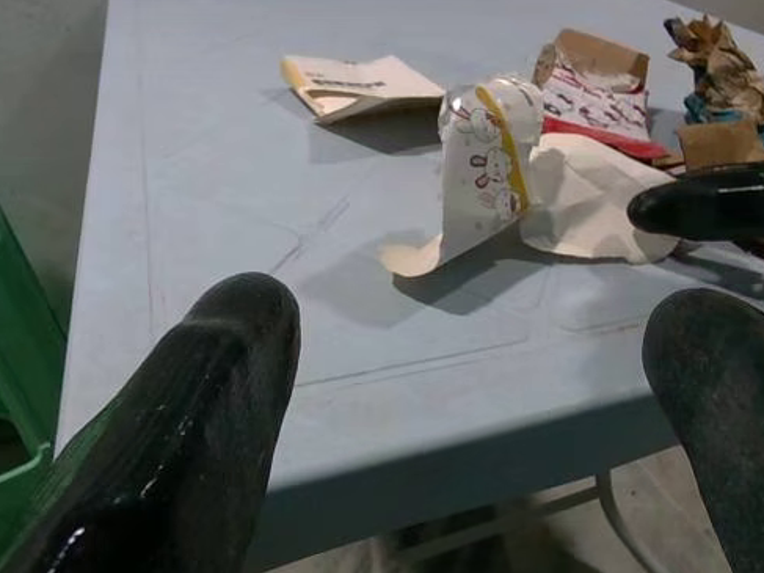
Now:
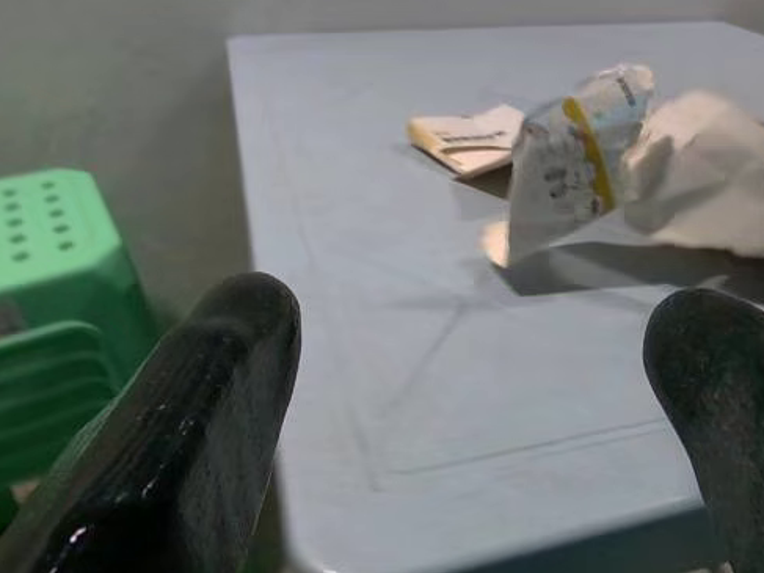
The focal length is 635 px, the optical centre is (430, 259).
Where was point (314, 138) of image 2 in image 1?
[180, 82]
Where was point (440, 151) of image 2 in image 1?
[306, 92]
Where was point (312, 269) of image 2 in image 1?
[147, 208]
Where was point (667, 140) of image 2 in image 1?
moved
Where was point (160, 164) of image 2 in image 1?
[41, 117]
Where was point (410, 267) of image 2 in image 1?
[253, 207]
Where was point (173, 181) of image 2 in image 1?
[56, 136]
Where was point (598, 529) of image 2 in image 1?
[396, 457]
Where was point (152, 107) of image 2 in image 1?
[29, 55]
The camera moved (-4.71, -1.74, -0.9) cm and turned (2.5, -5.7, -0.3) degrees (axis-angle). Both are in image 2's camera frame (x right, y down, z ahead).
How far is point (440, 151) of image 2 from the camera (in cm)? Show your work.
Match in image 1: (306, 92)
Lens distortion: small
Corrected for the turn = (306, 92) rotated by (-2.5, 5.7, 0.3) degrees = (372, 123)
Shift in x = 372 − 440 = -68 px
Pixels from centre = 372 − 430 = -58 px
Depth = (focal length × move right − pixels from centre × move ahead) / shift = (635 × (-4.71) − (-58) × (-0.9)) / (-68) = (-2990.85 − 52.2) / (-68) = -3043.05 / (-68) = 44.8 cm
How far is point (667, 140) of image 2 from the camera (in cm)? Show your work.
Match in image 1: it moved, so can't triangulate
Depth by eye ≈ 31.4 cm
